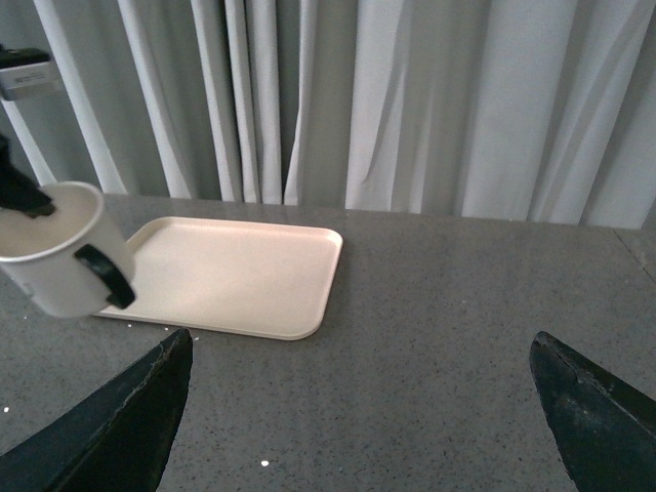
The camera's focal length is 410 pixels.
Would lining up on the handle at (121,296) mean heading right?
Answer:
No.
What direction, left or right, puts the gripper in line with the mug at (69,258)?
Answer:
Left.
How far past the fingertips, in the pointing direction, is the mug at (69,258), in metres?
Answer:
0.19 m.
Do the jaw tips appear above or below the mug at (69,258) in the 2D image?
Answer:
Below.
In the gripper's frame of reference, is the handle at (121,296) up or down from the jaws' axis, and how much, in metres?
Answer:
0.14 m down.
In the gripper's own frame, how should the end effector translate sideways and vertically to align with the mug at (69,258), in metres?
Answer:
0.21 m left; 0.09 m down.
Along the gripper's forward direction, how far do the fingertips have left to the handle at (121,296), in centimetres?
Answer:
21 cm.
